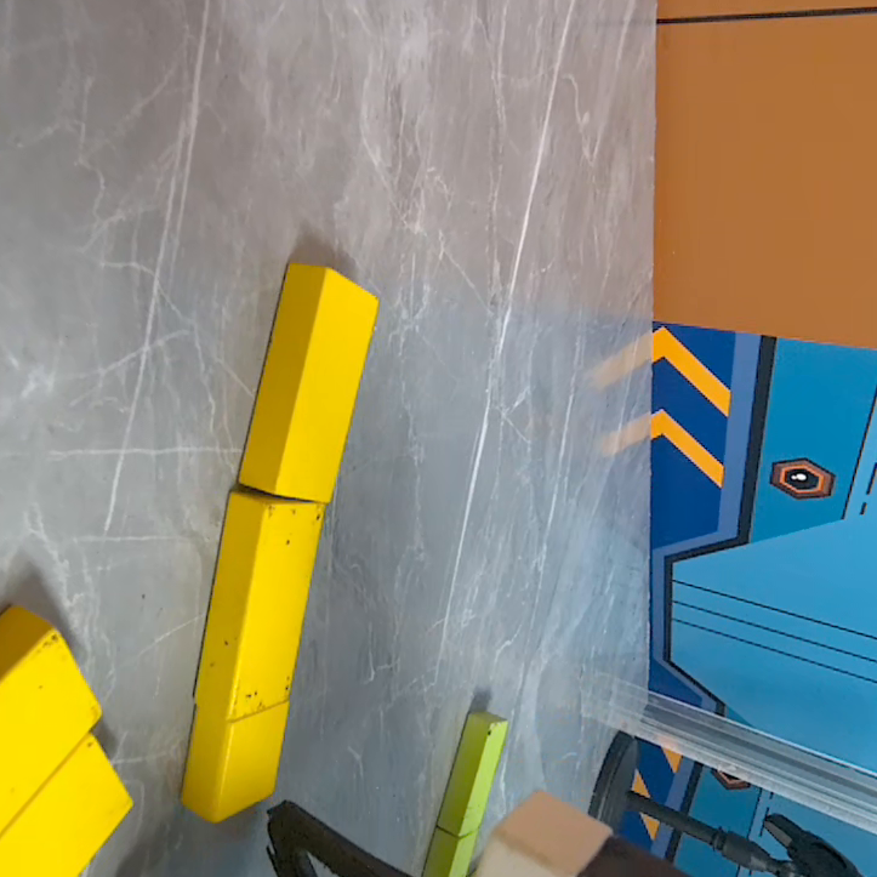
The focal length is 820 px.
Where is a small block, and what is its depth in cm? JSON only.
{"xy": [239, 745], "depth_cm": 23.7}
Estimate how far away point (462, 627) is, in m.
0.406
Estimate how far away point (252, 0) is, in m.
0.195
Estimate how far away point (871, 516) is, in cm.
62.9
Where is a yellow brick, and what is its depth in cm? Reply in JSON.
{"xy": [319, 341], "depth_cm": 22.6}
